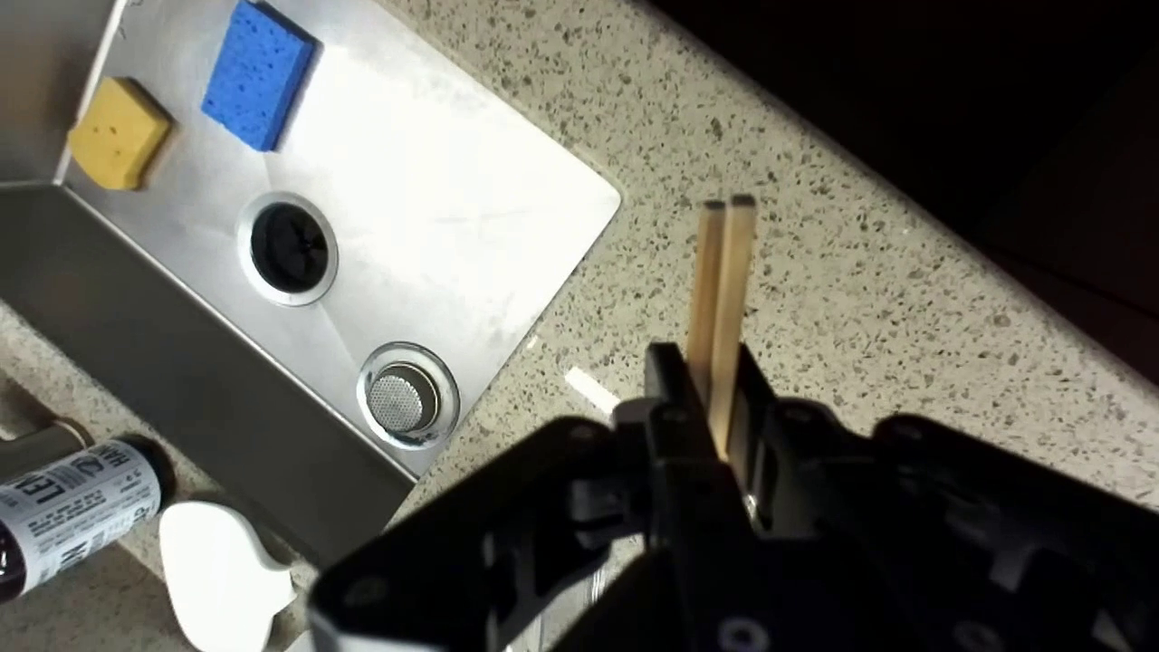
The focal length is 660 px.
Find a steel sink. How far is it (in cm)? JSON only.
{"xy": [435, 181], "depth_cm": 59.2}
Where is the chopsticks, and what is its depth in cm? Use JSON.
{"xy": [730, 303], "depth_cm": 15.0}
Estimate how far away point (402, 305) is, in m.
0.632
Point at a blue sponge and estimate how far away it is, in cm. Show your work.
Position in the image: (258, 77)
Edge pixels: (215, 61), (300, 91)
Apparent size = √((300 − 215)² + (91 − 61)²) = 90 px
Actual size ≈ 8.2 cm
Distance from the camera = focal length × actual size / apparent size = 660 × 8.2 / 90 = 60.1 cm
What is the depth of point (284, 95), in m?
0.595
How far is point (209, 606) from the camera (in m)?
0.535
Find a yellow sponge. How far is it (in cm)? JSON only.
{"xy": [118, 134], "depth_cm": 64.2}
